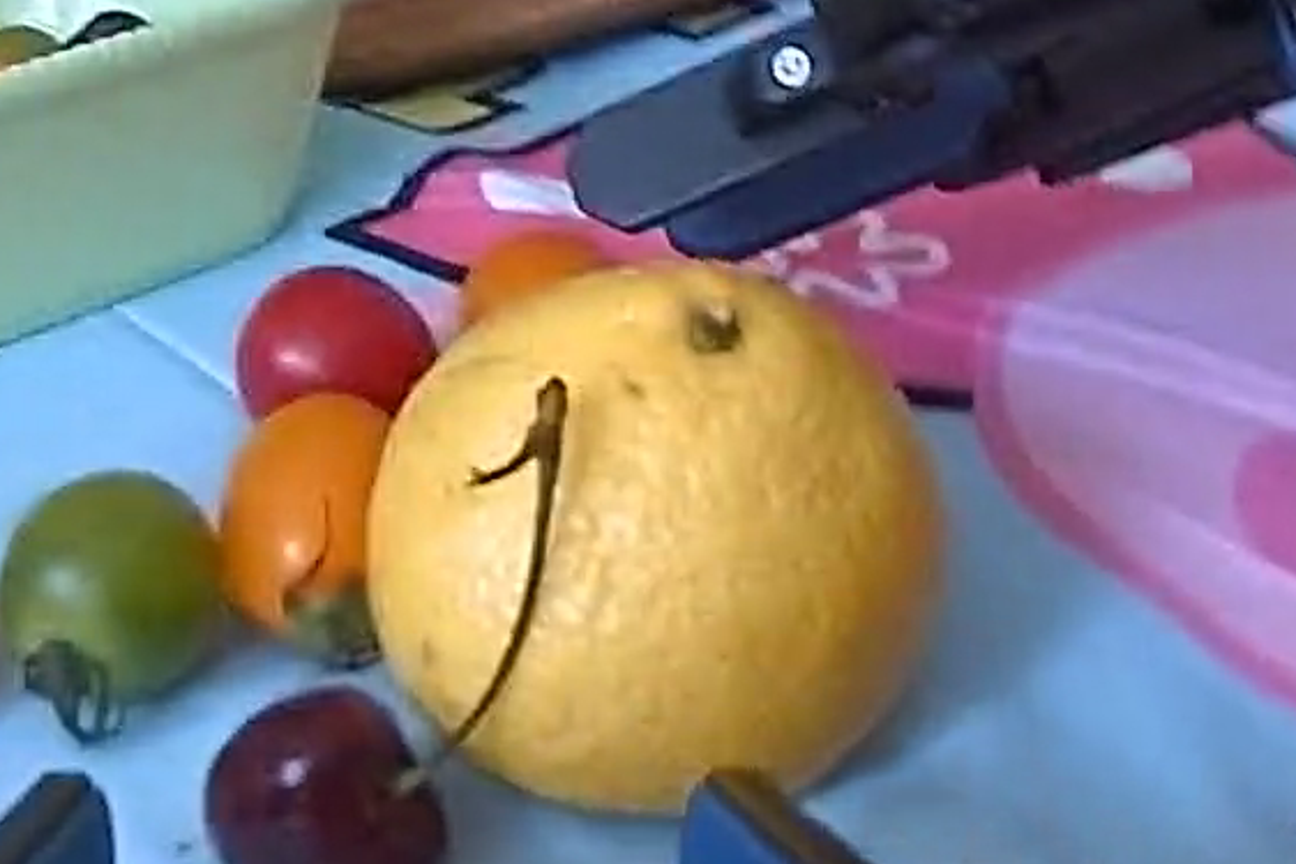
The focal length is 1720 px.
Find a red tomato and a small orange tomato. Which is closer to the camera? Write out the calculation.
Red tomato: at (333, 337), depth ~ 25.9 cm
Small orange tomato: at (303, 524), depth ~ 21.5 cm
Depths: 21.5 < 25.9
Answer: small orange tomato
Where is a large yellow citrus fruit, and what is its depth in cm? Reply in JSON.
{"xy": [651, 537], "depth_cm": 17.4}
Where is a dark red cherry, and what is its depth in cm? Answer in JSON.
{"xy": [328, 805], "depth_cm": 17.8}
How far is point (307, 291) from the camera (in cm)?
26.4
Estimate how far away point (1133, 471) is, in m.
0.248
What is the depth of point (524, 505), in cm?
17.9
